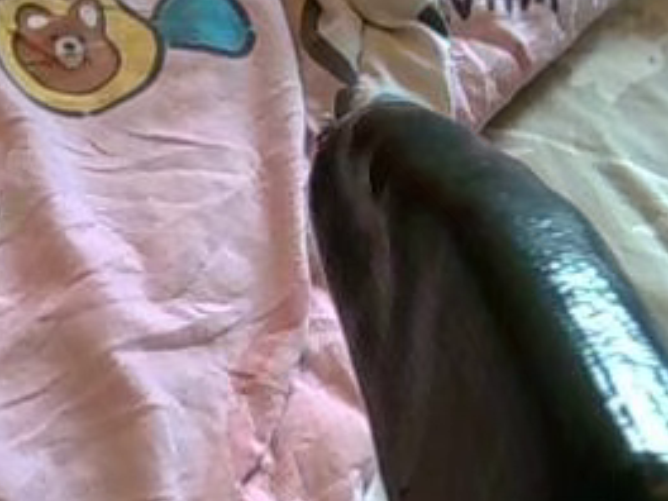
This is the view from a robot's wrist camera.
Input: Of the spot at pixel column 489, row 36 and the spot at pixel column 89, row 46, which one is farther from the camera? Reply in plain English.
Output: It's the spot at pixel column 489, row 36.
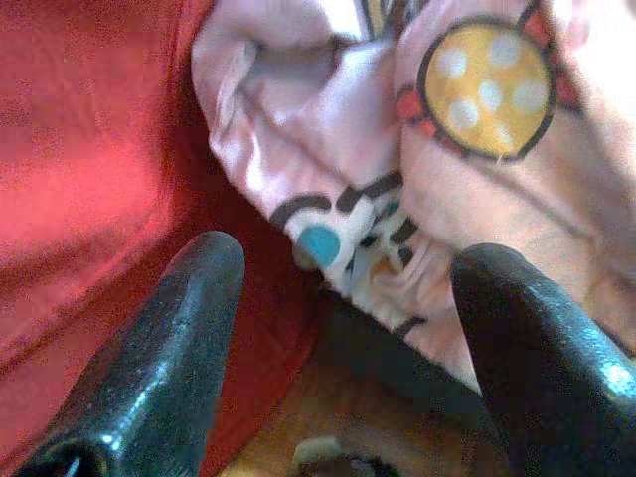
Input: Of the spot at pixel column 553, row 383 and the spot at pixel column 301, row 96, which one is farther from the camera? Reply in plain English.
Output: It's the spot at pixel column 301, row 96.
